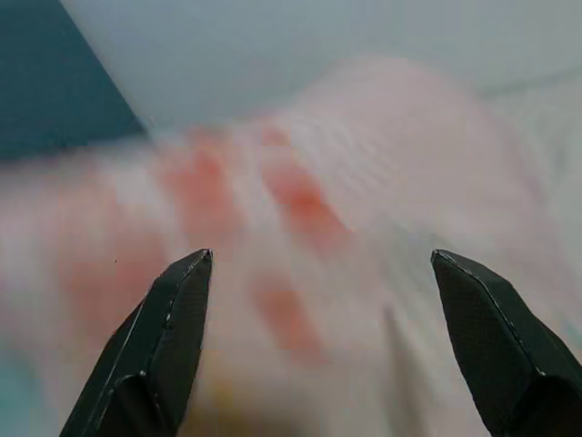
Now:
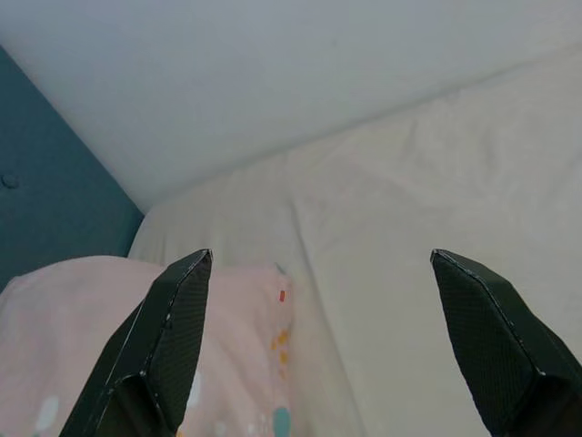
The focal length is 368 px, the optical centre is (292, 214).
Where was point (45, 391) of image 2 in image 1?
hidden
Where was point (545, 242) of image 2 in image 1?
out of view
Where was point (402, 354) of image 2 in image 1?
hidden
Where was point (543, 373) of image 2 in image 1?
on the gripper
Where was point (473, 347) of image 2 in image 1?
on the gripper
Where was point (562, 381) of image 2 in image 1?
on the gripper
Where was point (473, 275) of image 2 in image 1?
on the gripper
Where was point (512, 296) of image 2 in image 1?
on the gripper
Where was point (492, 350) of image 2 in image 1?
on the gripper
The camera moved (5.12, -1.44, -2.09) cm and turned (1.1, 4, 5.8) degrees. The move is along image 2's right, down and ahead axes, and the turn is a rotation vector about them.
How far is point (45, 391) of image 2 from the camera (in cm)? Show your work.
In image 1: hidden, so can't triangulate
Estimated depth ≈ 30.6 cm
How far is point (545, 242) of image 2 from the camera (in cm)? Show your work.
In image 1: out of view, so can't triangulate
Estimated depth ≈ 45.7 cm
